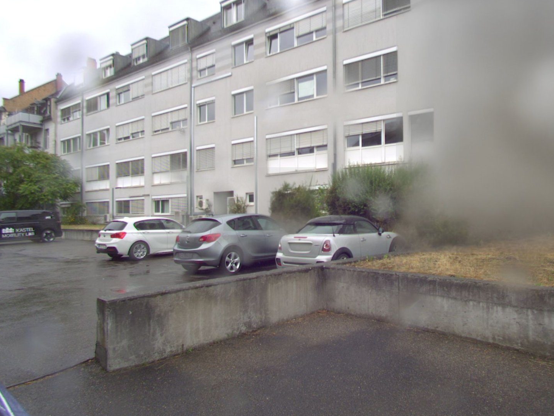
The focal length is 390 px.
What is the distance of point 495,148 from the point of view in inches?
578

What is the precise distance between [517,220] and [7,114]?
5587 centimetres

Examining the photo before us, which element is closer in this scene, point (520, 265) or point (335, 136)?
point (520, 265)

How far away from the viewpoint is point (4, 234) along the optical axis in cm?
2243

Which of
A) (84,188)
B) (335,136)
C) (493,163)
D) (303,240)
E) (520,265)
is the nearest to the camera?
(520,265)

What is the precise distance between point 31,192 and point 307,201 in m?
24.4

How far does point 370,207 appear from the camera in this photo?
13.0 meters

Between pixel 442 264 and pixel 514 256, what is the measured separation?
4.79 feet

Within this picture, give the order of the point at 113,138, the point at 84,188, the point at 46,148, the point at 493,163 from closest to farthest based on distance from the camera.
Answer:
1. the point at 493,163
2. the point at 113,138
3. the point at 84,188
4. the point at 46,148

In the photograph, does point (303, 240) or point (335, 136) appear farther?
point (335, 136)

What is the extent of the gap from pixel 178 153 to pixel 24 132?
87.6 ft

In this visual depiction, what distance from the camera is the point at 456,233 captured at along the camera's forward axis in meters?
11.4

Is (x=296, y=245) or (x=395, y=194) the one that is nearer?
(x=296, y=245)

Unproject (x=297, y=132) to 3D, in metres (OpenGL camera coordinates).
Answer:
(1.14, 4.05, -21.08)

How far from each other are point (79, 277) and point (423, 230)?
10178 mm

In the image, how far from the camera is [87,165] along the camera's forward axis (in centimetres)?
3643

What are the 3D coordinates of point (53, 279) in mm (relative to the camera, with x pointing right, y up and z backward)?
(-5441, -1708, -9935)

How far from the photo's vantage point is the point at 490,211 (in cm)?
989

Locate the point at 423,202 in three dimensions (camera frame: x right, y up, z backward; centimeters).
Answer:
(645, 25, -1653)

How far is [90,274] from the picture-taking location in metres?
10.7

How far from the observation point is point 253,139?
2321 centimetres

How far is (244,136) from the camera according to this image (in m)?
23.7

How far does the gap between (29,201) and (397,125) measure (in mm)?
30322
